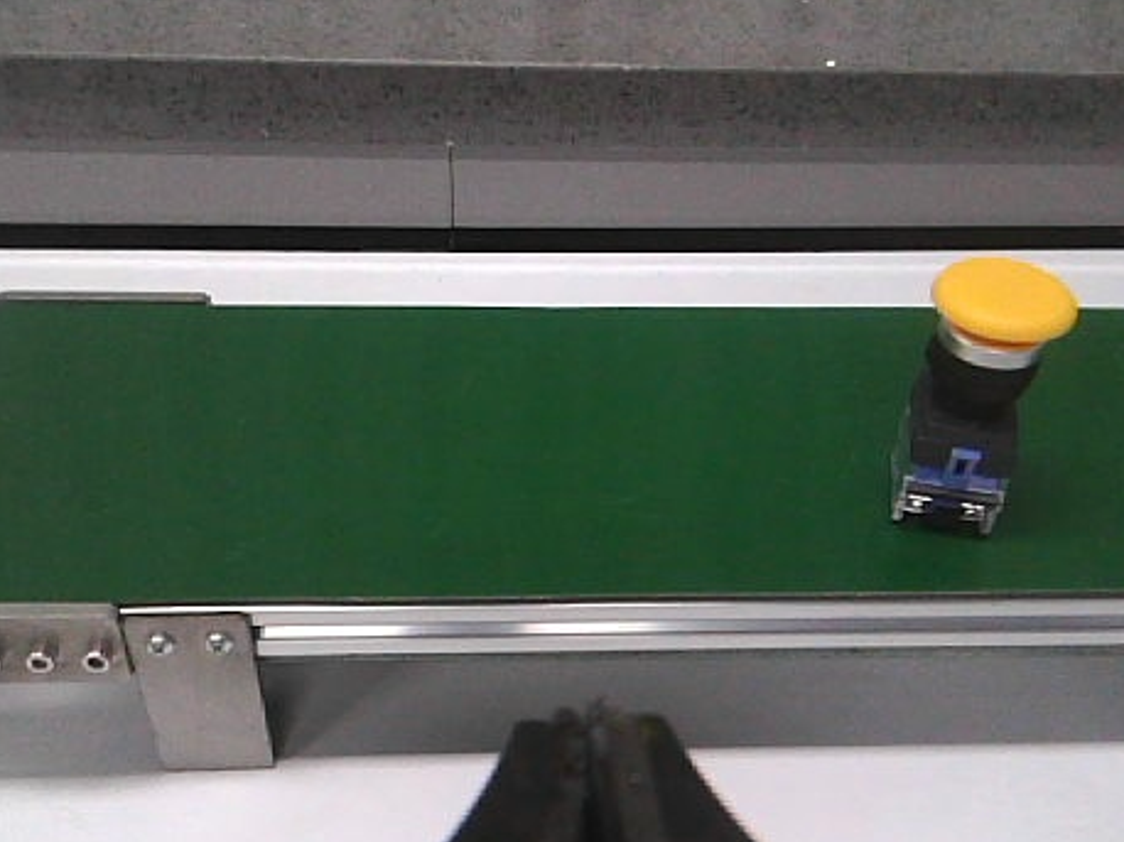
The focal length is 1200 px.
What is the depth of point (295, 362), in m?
0.416
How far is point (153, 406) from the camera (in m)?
0.394
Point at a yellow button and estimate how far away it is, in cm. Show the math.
Location: (1002, 300)
Edge pixels: (936, 301), (1076, 301)
Apparent size = 1076 - 936 = 140 px
Actual size ≈ 3.8 cm
Depth = focal length · actual size / apparent size = 1200 · 3.8 / 140 = 32.6 cm
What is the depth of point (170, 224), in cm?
59.5
